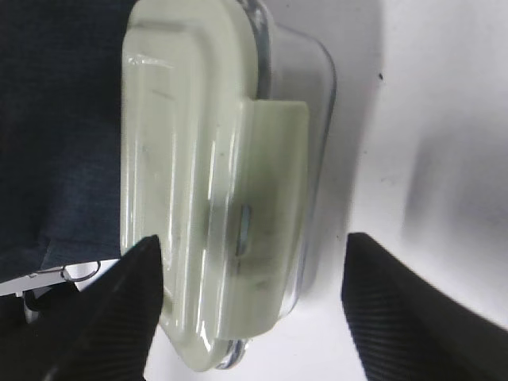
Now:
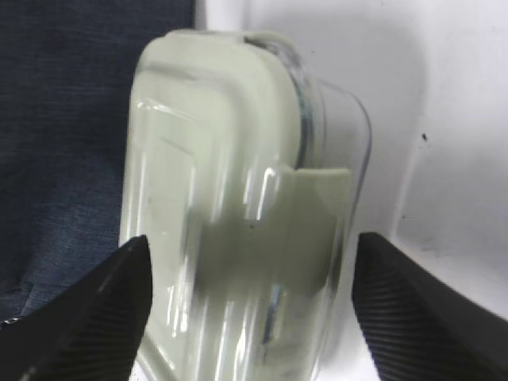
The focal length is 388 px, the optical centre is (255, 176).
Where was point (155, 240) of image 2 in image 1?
[149, 183]
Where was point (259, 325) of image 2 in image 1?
[231, 240]
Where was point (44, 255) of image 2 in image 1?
[57, 209]
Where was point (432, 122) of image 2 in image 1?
[387, 62]
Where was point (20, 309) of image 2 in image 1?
[39, 264]
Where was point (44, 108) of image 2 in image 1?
[49, 71]
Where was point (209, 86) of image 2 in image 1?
[184, 35]
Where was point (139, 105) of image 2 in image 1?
[129, 60]
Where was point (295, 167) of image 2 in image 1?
[254, 98]
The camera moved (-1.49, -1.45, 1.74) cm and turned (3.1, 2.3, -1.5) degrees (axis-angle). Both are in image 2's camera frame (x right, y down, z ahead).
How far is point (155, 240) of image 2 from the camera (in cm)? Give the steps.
Same point in image 1: (149, 183)
Lens distortion: small
Corrected for the turn = (149, 183) rotated by (-3.1, -2.3, 1.5) degrees = (131, 201)
Disparity in y = 201 - 240 = -39 px
Pixels from centre = 201 - 176 = 25 px
Depth = (focal length · move down - pixels from centre · move ahead) / disparity = (388 · (-1.45) - 25 · 1.74) / (-39) = (-562.6 - 43.5) / (-39) = -606.1 / (-39) = 15.5 cm
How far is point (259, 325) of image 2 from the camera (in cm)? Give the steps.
Same point in image 1: (231, 240)
Lens distortion: small
Corrected for the turn = (231, 240) rotated by (-3.1, -2.3, 1.5) degrees = (213, 261)
Disparity in y = 261 - 325 = -64 px
Pixels from centre = 261 - 176 = 85 px
Depth = (focal length · move down - pixels from centre · move ahead) / disparity = (388 · (-1.45) - 85 · 1.74) / (-64) = (-562.6 - 147.9) / (-64) = -710.5 / (-64) = 11.1 cm
